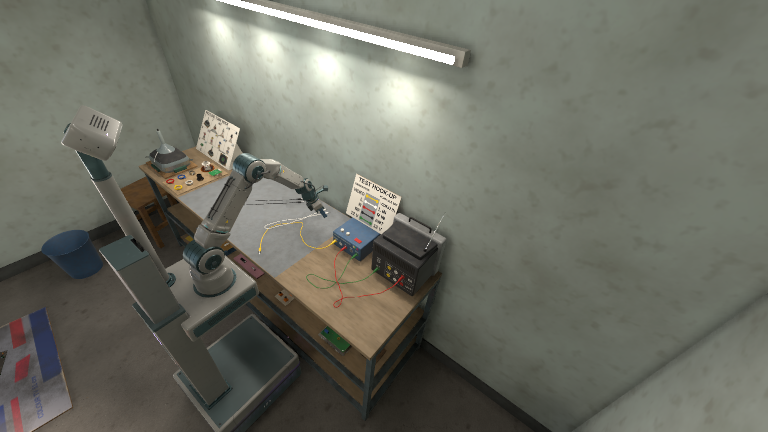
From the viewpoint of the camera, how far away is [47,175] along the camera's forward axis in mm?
2240

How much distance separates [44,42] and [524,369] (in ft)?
11.086

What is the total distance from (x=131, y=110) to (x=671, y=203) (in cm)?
327.0

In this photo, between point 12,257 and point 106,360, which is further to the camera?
point 12,257

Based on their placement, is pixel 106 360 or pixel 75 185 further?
pixel 75 185

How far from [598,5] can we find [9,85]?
302.6 centimetres

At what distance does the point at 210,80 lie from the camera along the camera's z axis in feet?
7.258

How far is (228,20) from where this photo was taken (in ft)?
5.814

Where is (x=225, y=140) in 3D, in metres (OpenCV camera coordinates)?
(-1.100, -0.524, 2.210)

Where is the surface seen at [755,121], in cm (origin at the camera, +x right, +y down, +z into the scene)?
(86.6, -22.0, 74.3)

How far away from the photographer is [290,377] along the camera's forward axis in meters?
1.836

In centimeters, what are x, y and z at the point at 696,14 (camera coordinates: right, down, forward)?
(70.7, -45.6, 72.1)

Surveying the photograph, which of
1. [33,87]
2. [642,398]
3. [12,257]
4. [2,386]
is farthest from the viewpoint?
[12,257]

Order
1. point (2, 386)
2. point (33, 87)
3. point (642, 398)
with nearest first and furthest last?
point (642, 398)
point (2, 386)
point (33, 87)

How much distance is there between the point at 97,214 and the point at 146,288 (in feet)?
7.265

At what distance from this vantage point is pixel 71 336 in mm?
2033

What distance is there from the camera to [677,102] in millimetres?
809

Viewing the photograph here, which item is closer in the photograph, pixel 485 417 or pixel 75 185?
pixel 485 417

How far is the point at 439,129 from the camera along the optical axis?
4.180ft

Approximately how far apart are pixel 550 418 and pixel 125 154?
3464mm

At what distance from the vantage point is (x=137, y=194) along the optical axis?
8.007 ft

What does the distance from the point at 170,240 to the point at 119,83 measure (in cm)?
124.4

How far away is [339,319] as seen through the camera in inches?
55.39
